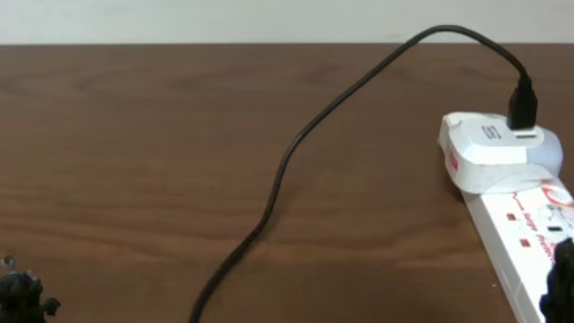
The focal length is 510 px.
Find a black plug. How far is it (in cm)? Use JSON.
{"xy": [522, 107], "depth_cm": 33.0}
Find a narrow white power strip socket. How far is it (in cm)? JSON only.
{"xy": [526, 218], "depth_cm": 31.3}
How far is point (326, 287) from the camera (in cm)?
30.5
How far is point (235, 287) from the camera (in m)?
0.306
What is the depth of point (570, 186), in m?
0.378
